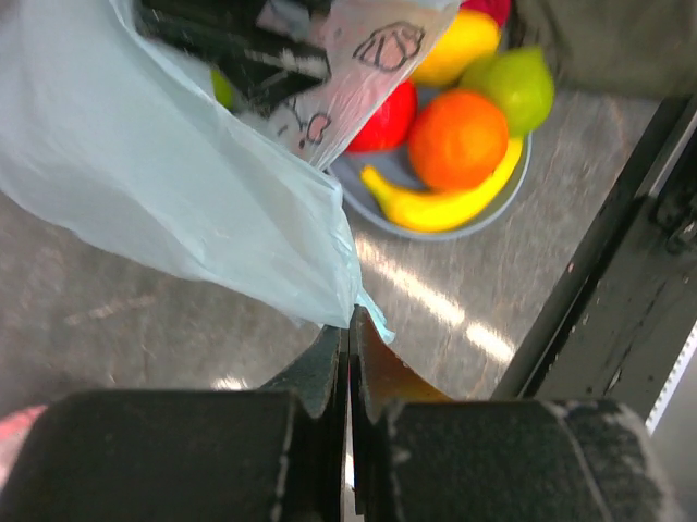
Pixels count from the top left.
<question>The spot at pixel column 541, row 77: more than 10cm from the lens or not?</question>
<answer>Yes</answer>
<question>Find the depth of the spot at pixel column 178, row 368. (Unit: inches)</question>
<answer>About 13.4in</answer>
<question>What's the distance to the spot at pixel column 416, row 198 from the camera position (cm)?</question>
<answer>About 34.5cm</answer>
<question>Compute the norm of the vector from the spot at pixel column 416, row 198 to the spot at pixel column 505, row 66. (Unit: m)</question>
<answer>About 0.120m</answer>
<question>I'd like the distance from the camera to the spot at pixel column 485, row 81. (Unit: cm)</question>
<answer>About 32.8cm</answer>
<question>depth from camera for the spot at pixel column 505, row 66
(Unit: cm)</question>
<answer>About 32.3cm</answer>
